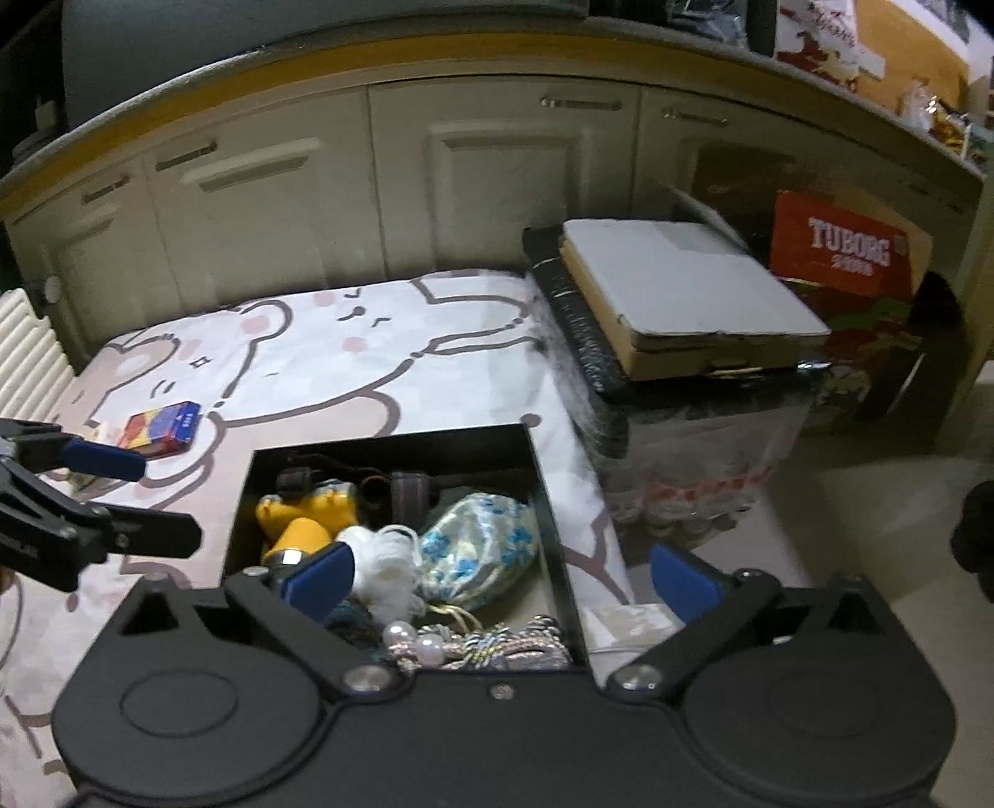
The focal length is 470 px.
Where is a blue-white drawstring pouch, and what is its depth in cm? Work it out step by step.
Pixel: (481, 545)
Edge pixels: (441, 517), (509, 586)
Span in the image = sqrt((509 - 441)^2 + (586 - 517)^2) = 97 px
Actual span: about 6.2 cm
Depth = focal length * actual span / span in the image = 470 * 6.2 / 97 = 30.0 cm
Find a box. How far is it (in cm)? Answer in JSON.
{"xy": [163, 430], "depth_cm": 37.3}
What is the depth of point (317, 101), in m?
0.424
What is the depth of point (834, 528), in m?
0.508
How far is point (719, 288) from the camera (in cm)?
35.8
